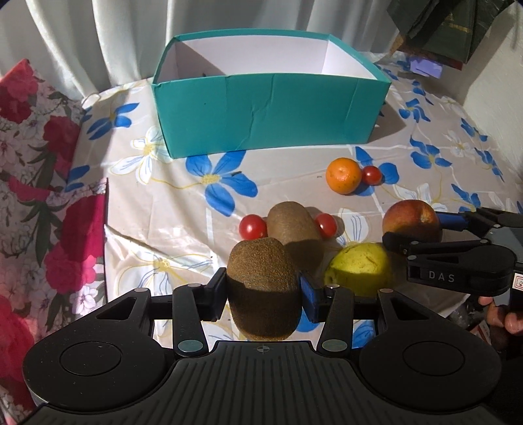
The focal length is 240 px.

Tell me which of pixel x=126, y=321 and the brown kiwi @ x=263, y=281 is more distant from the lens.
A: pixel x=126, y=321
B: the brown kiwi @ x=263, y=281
B
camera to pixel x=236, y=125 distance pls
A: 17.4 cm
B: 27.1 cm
B
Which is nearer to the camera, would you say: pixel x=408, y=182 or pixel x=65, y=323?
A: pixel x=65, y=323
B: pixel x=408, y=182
A
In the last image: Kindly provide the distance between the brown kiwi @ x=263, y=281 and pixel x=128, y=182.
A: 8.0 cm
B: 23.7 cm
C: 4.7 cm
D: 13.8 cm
B
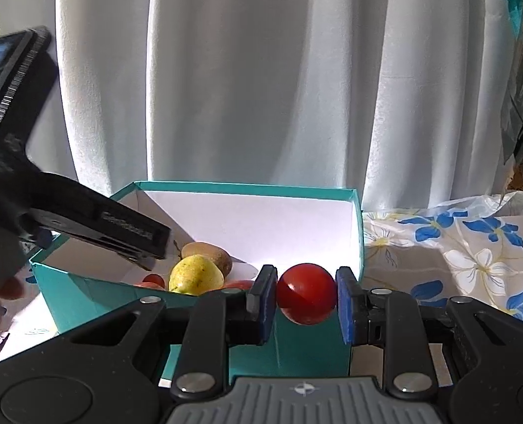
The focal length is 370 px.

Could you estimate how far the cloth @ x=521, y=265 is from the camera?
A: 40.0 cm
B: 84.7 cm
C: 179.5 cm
A
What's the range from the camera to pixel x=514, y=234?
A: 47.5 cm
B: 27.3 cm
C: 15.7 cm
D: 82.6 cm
A
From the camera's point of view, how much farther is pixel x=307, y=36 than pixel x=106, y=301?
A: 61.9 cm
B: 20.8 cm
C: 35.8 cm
B
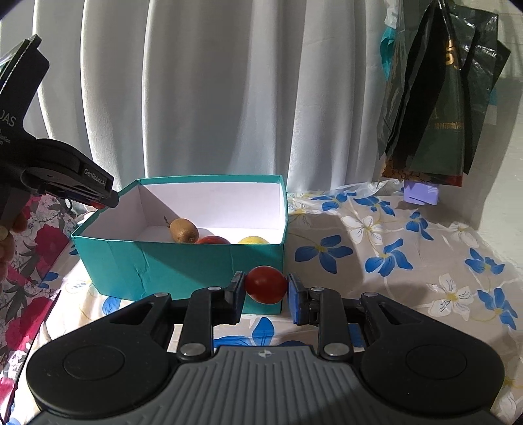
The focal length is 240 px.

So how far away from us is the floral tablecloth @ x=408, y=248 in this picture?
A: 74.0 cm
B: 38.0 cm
B
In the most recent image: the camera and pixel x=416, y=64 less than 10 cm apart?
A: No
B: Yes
A
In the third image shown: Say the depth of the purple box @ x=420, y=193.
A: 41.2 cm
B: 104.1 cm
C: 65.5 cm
A
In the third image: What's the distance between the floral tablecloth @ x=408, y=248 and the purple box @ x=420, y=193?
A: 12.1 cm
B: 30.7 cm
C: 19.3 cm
A
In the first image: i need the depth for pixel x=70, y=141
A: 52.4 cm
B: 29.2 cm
B
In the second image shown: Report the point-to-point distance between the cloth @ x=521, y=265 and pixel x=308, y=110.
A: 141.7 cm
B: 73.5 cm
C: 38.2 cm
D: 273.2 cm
C
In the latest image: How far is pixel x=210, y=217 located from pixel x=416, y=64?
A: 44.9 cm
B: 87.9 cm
A
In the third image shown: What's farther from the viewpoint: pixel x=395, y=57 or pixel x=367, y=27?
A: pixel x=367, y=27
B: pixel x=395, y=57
A
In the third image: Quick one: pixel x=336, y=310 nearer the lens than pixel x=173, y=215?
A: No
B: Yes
B
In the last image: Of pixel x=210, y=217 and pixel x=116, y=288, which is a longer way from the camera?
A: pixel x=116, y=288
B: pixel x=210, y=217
B
